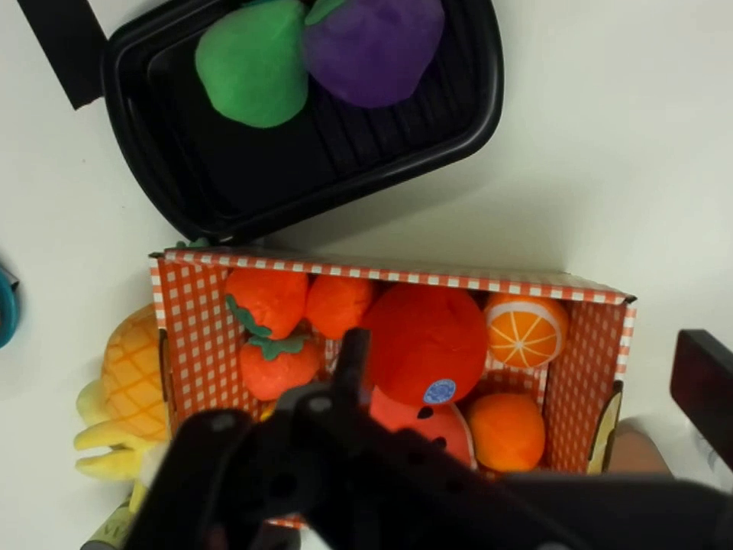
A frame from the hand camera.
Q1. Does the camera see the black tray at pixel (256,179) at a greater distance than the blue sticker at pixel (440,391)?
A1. yes

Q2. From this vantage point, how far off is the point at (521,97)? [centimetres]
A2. 35 centimetres

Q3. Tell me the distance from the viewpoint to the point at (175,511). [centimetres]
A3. 9 centimetres

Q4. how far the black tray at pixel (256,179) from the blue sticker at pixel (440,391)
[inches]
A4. 8 inches

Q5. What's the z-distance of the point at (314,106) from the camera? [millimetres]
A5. 380 millimetres

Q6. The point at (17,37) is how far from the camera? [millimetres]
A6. 416 millimetres

